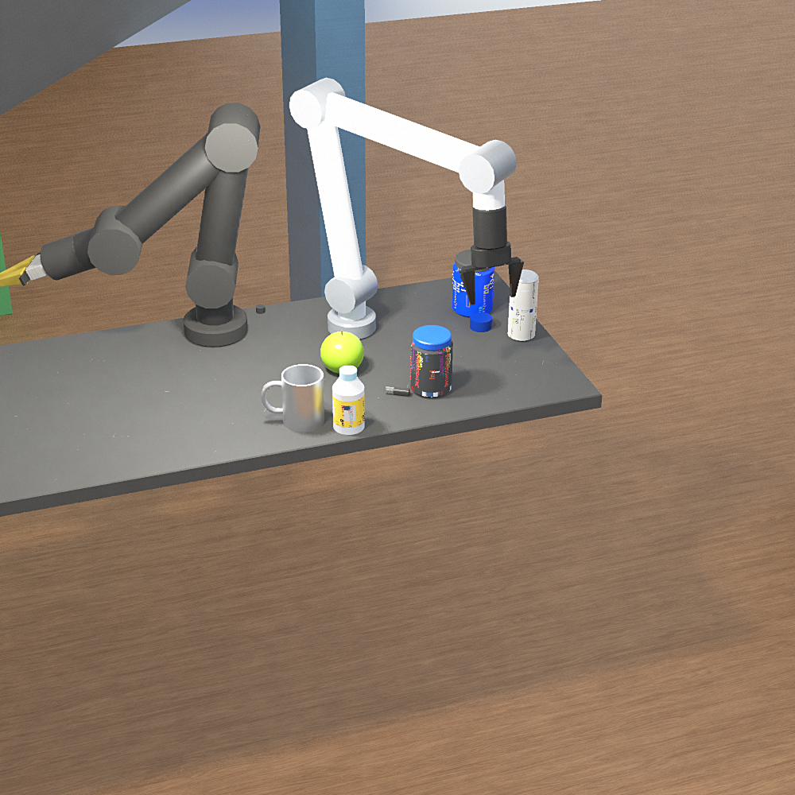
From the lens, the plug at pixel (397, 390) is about 2.63 m away.
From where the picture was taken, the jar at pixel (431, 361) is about 2.59 m away.
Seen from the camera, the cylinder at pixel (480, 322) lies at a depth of 2.83 m.
